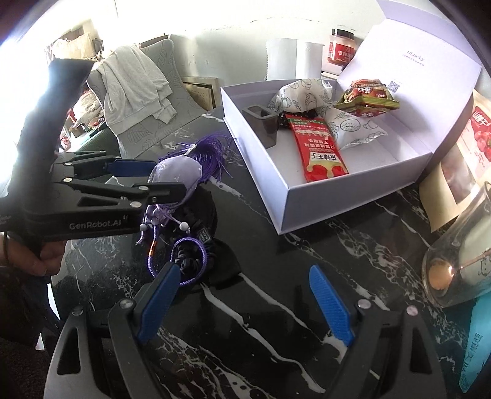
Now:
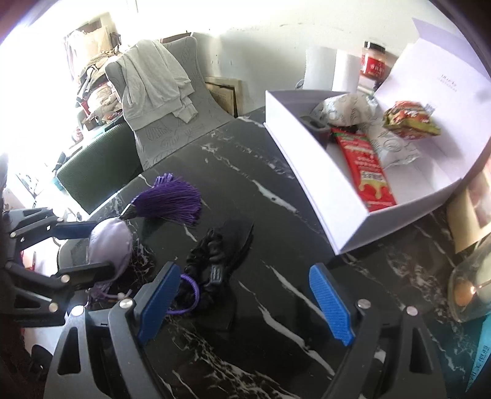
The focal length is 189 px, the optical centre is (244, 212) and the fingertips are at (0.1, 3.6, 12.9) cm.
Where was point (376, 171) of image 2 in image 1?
[329, 152]
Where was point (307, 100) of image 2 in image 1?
[264, 91]
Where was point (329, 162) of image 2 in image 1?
[261, 146]
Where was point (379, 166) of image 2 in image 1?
[334, 146]
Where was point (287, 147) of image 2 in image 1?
[238, 137]
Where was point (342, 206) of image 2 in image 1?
[273, 185]
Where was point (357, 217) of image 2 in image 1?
[284, 194]
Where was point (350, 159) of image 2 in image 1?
[300, 142]
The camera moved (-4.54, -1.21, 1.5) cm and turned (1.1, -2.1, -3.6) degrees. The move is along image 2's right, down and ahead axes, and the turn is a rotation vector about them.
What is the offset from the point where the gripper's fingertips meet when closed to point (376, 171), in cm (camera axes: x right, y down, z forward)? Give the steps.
Same point in image 1: (329, 152)
Lens distortion: too large to triangulate
Estimated depth ≈ 18.3 cm
Right of the camera ≈ 15.9 cm
Down from the camera ≈ -4.9 cm
Offset = (right, down, depth) - fingertips = (15.9, -4.9, 18.3) - (0.1, 3.6, 12.9) = (15.8, -8.5, 5.4) cm
If I closed now, would that point be between the fingertips? no
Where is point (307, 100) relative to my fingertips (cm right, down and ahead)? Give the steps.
Same point in image 1: (264, 91)
Lens distortion: too large to triangulate
Estimated depth ≈ 24.8 cm
Right of the camera ≈ 9.9 cm
Down from the camera ≈ -17.6 cm
Offset = (right, down, depth) - fingertips = (9.9, -17.6, 24.8) - (0.1, 3.6, 12.9) = (9.8, -21.2, 11.9) cm
If I closed now, would that point be between the fingertips? no
